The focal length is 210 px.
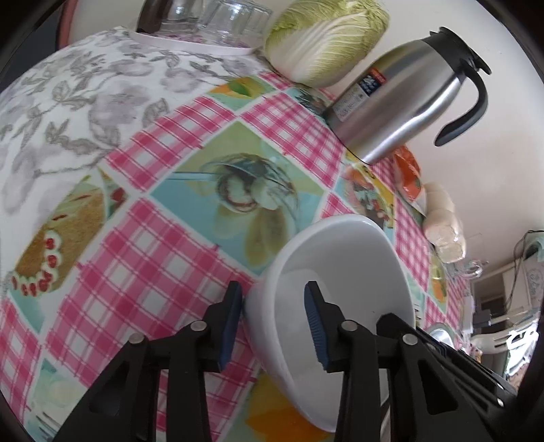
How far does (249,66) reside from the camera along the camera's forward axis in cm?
24.6

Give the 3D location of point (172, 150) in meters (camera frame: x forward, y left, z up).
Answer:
(0.139, 0.076, 0.064)

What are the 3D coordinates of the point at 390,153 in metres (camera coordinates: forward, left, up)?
(0.282, -0.195, 0.130)

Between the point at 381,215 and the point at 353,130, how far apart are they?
5.04 inches

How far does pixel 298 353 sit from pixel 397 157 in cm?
36.7

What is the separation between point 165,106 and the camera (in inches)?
5.87

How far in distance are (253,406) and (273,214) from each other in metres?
0.143

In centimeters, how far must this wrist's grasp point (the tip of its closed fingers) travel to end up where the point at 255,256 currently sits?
2.6

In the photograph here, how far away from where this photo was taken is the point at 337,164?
0.782 ft

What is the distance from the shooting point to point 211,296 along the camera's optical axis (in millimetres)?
120

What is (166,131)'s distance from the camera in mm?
142

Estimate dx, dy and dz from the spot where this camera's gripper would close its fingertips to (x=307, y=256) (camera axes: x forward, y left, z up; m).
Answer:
(0.002, -0.023, 0.020)

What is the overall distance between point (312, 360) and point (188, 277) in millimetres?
104

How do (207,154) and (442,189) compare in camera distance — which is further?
(442,189)

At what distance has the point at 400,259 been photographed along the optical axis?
24.2 cm

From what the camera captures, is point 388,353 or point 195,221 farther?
point 195,221

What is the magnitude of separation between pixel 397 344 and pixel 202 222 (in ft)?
0.428

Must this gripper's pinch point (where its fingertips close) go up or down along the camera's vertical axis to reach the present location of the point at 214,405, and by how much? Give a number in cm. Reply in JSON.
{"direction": "down", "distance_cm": 7.0}

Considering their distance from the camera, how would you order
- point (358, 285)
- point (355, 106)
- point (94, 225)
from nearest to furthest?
point (94, 225) < point (358, 285) < point (355, 106)

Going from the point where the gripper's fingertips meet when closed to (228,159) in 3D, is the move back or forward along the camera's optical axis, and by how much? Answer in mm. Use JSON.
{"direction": "forward", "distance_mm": 30}

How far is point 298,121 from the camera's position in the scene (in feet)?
0.768

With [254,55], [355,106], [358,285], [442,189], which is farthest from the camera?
[442,189]

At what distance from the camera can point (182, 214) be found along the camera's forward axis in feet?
0.420

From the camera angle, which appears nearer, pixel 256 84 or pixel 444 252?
pixel 256 84

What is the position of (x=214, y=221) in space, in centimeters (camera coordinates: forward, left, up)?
(13.8, 3.8, 0.8)

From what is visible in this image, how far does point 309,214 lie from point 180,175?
0.372 feet

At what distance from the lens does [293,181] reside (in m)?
0.188
